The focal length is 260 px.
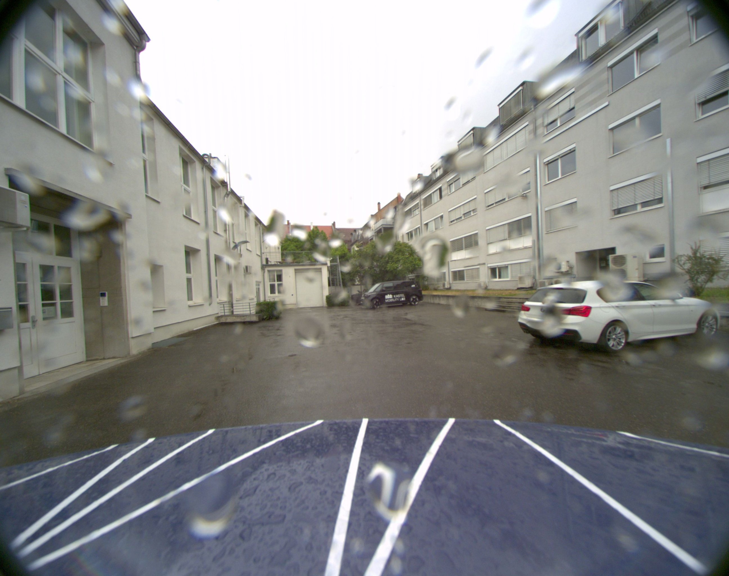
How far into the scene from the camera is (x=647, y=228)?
1163 centimetres

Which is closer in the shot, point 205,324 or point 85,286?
point 85,286

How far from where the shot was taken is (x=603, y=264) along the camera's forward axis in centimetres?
1498

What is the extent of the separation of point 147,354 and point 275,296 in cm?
1652

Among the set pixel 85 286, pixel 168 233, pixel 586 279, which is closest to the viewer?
pixel 85 286

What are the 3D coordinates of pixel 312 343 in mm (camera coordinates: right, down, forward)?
(-1679, 1655, 8033)

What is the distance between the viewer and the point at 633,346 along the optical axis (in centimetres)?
513

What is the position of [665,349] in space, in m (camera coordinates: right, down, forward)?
(6.47, 1.26, 5.54)

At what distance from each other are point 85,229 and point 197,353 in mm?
3808

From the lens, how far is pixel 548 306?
18.4ft

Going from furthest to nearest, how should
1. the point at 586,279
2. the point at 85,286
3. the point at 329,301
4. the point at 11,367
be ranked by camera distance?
the point at 329,301
the point at 586,279
the point at 85,286
the point at 11,367

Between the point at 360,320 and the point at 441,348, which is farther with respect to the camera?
the point at 360,320

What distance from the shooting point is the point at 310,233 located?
172ft

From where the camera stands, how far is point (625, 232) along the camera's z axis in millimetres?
12405

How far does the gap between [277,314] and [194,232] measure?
5.25 m

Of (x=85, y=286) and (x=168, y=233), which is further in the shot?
(x=168, y=233)

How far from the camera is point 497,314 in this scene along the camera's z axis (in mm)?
12268

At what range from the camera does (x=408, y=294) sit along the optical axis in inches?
742

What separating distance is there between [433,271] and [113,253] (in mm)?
27535

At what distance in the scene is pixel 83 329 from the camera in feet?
19.6

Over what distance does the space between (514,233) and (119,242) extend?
21608mm

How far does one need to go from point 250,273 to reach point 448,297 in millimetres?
13712

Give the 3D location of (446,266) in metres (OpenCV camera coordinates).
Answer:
(8.55, -2.62, 27.29)
